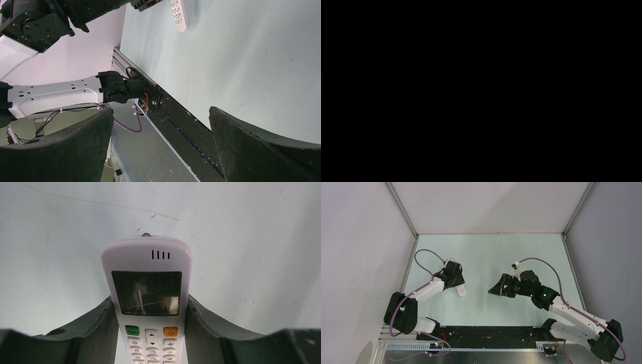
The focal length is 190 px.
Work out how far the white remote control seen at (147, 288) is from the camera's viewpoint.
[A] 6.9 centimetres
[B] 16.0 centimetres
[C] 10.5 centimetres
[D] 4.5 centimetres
C
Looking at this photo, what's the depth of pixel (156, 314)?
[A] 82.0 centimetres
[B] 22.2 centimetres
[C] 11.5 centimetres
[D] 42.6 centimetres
C
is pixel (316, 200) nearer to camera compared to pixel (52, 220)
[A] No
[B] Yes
A
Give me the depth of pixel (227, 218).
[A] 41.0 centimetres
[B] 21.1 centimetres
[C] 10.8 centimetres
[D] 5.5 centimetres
B
